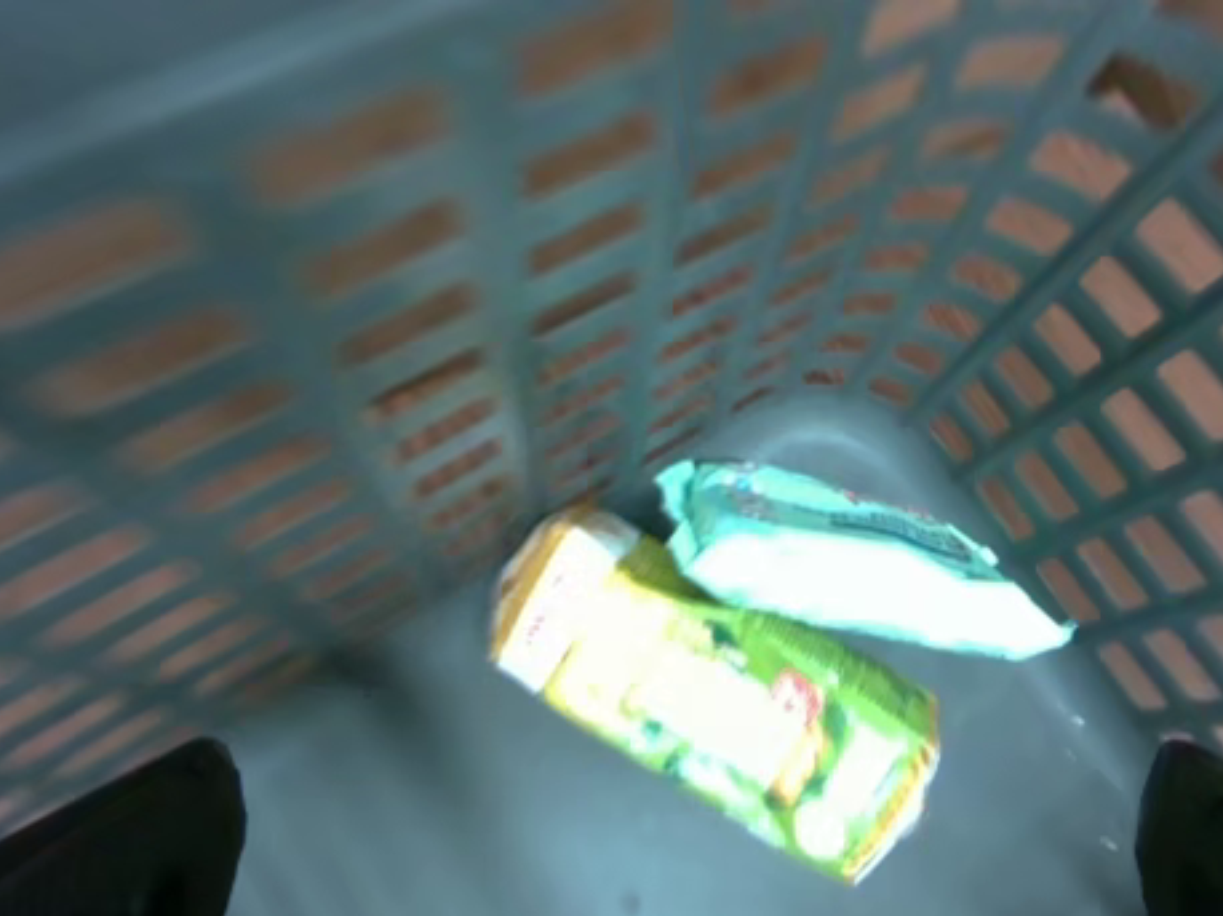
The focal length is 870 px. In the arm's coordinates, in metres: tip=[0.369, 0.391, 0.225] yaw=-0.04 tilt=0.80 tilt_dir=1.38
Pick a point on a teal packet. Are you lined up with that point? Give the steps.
Teal packet: pixel (807, 551)
Spot straight below the gripper: (570, 786)
Error right in the picture ≈ 0.062 m
Error up in the picture ≈ 0.067 m
Picture right, in the arm's axes = (cos(yaw), sin(yaw)) = (cos(-0.04), sin(-0.04)) = (0.999, -0.040)
Picture up, in the arm's axes = (-sin(yaw), cos(yaw)) = (0.040, 0.999)
Move = error right × picture right + error up × picture up = 0.062 × (0.999, -0.040) + 0.067 × (0.040, 0.999) = (0.065, 0.064) m
Target = tip + move = (0.369, 0.391) + (0.065, 0.064) = (0.434, 0.455) m
Distance to move = √(0.065² + 0.064²) = 0.091 m
Lined up (within 0.02 m)? 0.091 ≥ 0.02, so no
